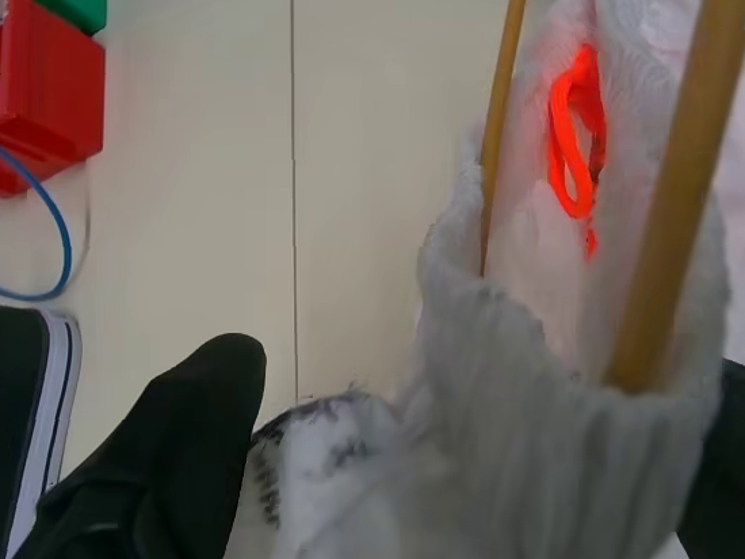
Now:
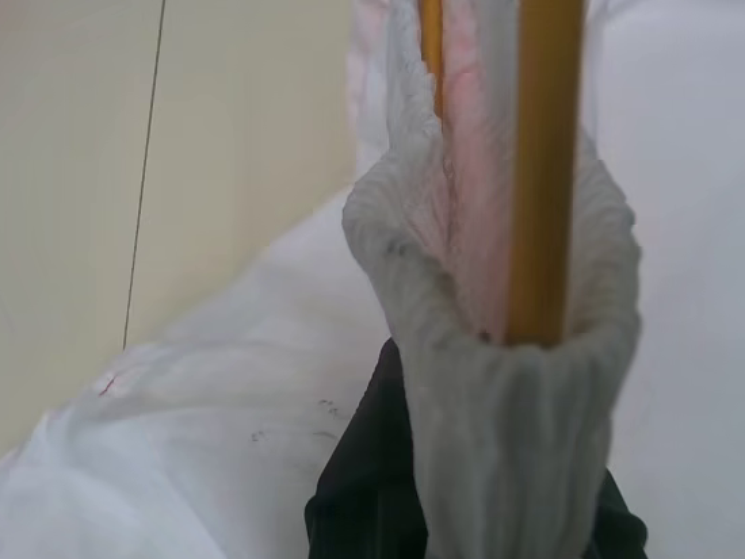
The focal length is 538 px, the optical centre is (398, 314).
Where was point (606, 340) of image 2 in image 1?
on the gripper
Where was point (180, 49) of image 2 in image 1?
[318, 186]
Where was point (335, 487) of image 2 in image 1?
on the gripper
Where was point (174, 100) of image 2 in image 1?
[319, 236]
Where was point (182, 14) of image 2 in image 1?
[314, 153]
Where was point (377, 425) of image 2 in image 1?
on the gripper
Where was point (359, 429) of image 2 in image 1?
on the gripper
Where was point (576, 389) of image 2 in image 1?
on the gripper
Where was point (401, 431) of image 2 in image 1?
on the gripper
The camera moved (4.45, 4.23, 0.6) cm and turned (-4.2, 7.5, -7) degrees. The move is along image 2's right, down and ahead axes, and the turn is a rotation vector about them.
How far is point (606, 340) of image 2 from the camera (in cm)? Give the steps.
In image 1: it moves with the camera, so can't triangulate
Estimated depth ≈ 7.4 cm
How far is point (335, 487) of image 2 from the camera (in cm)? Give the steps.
In image 1: it moves with the camera, so can't triangulate
Estimated depth ≈ 6.4 cm
